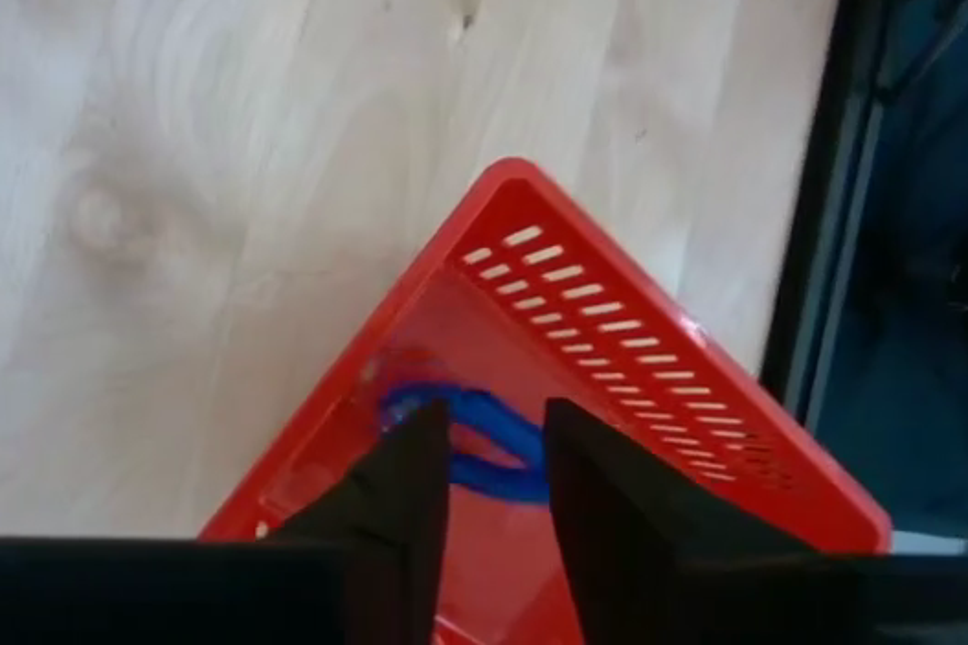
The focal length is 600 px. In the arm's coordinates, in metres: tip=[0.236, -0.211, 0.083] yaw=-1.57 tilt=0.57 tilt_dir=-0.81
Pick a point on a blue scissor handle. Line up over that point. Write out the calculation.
Blue scissor handle: pixel (507, 482)
Going straight down, the gripper lands at: (366, 392)
Error right in the picture ~ 0.042 m
Error up in the picture ~ -0.028 m
Picture right, in the arm's axes = (cos(yaw), sin(yaw)) = (cos(-1.57), sin(-1.57)) = (0.001, -1.000)
Picture up, in the arm's axes = (-sin(yaw), cos(yaw)) = (1.000, 0.001)
Move = error right * picture right + error up * picture up = 0.042 * (0.001, -1.000) + (-0.028) * (1.000, 0.001) = (-0.028, -0.042) m
Target = tip + move = (0.236, -0.211) + (-0.028, -0.042) = (0.208, -0.253) m
Length of the move = sqrt((-0.028)**2 + (-0.042)**2) = 0.050 m
Lined up before moving (within 0.02 m)? 0.050 >= 0.02, so no
